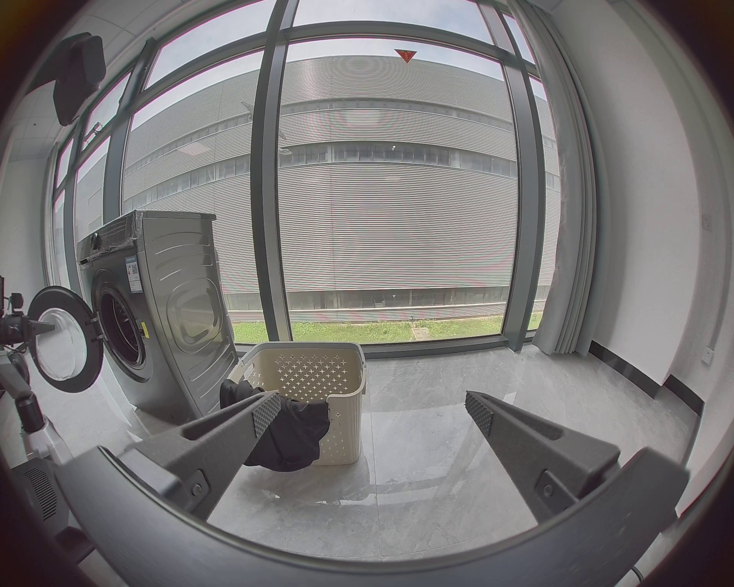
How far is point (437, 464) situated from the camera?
511 mm

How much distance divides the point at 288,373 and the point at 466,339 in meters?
1.095

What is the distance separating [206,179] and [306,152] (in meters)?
0.616

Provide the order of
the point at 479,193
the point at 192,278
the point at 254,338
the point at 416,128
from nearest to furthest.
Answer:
the point at 192,278
the point at 416,128
the point at 479,193
the point at 254,338

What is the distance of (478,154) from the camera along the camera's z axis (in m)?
0.888

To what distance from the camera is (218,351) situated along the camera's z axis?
72.0cm

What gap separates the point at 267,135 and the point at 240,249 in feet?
2.007

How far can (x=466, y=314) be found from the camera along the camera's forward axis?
1184 mm

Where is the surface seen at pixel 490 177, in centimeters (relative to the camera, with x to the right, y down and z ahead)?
(71.3, -66.9, 93.2)

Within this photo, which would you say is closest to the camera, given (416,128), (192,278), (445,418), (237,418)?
(237,418)

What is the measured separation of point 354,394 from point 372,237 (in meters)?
0.780

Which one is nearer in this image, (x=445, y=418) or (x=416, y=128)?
(x=445, y=418)

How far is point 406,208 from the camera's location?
965 mm

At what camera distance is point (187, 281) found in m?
0.564

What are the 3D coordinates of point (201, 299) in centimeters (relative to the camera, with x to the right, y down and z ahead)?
(-64.4, 2.3, 63.6)

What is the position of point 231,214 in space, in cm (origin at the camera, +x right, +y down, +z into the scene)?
(-73.9, -43.1, 91.5)

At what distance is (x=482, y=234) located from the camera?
1.030 meters

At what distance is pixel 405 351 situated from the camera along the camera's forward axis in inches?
45.15

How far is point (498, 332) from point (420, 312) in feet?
2.131

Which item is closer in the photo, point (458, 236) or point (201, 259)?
point (201, 259)

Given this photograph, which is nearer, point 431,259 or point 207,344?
point 207,344

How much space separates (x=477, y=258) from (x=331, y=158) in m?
0.975

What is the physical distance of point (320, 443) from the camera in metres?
0.473
